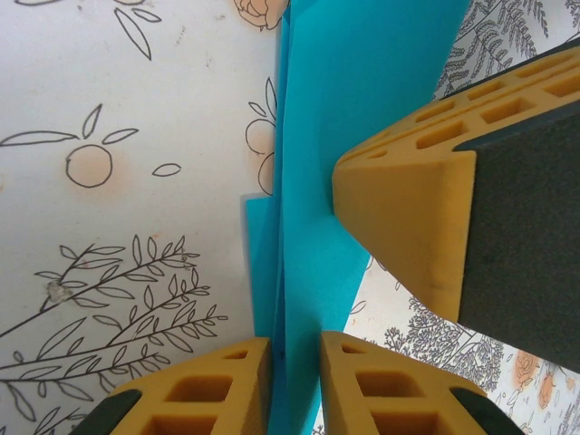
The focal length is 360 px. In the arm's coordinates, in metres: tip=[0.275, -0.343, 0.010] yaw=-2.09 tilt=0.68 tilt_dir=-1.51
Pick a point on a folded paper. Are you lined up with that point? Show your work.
Folded paper: pixel (353, 109)
Where the gripper would land if lowered straight down: (293, 350)
Offset right in the image ≈ 0.020 m
Offset up in the image ≈ 0.063 m
Image right, in the arm's axes = (cos(yaw), sin(yaw)) = (cos(-2.09), sin(-2.09)) = (-0.496, -0.868)
Image up, in the arm's axes = (-sin(yaw), cos(yaw)) = (0.868, -0.496)
Move = offset right · image right + offset up · image up = 0.020 · (-0.496, -0.868) + 0.063 · (0.868, -0.496) = (0.045, -0.049) m
New position = tip + move = (0.275, -0.343) + (0.045, -0.049) = (0.320, -0.392) m
Distance to move = √(0.045² + (-0.049)²) = 0.067 m
Lined up (within 0.02 m)? 0.067 ≥ 0.02, so no
